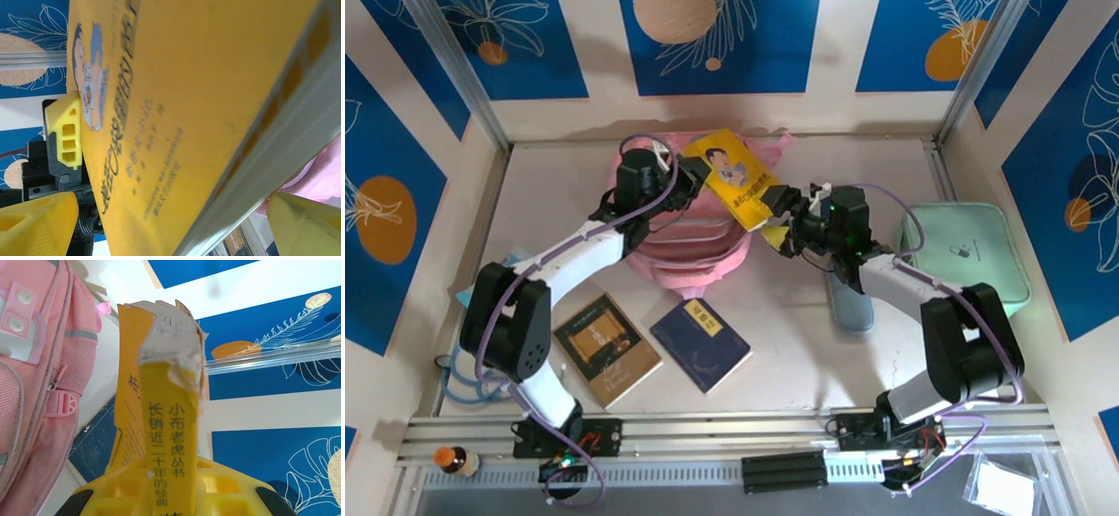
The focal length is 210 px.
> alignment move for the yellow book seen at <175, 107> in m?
right: 0.001 m; up: 0.051 m
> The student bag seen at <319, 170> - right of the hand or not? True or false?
true
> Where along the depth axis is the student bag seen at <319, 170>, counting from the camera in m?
~0.213 m
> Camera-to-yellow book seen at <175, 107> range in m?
~0.059 m
